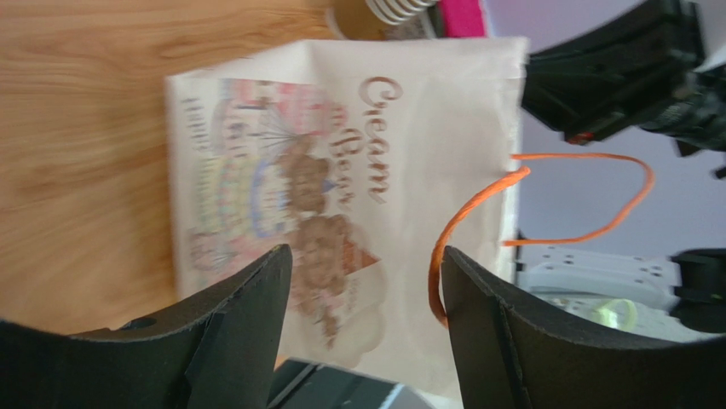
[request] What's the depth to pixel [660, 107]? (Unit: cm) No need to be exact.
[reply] 25
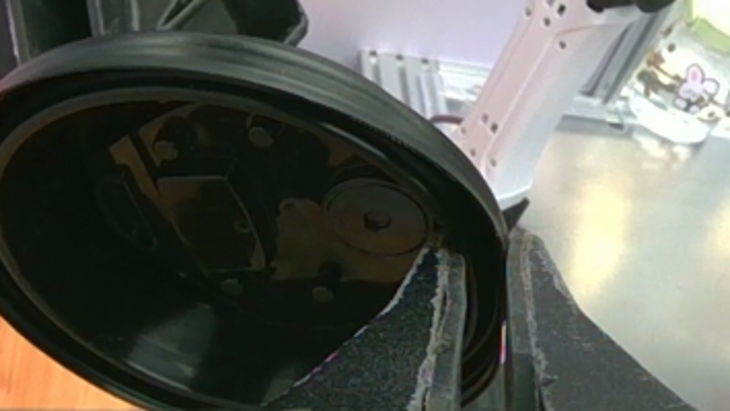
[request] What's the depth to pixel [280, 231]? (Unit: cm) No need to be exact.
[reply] 17
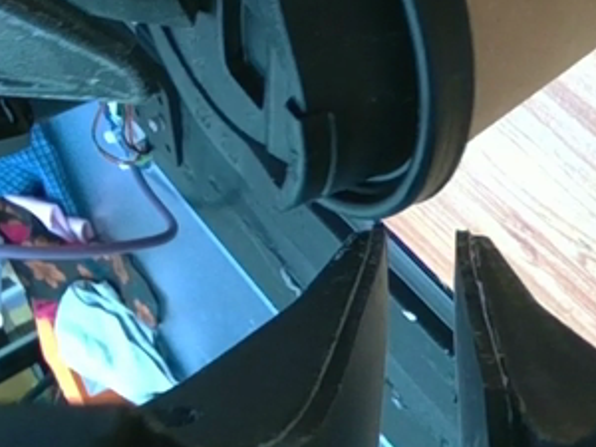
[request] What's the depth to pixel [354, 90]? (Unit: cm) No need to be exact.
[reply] 12
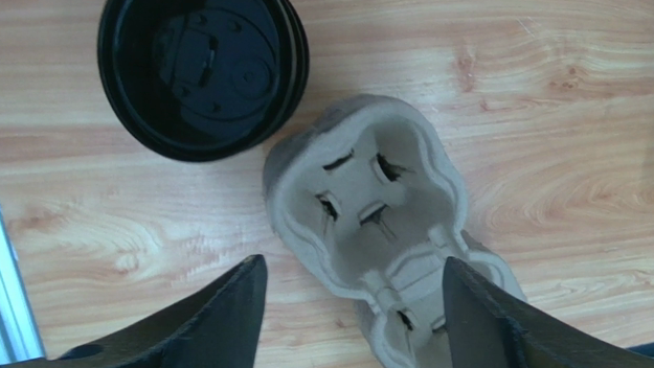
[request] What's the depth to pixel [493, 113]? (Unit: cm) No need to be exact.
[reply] 34
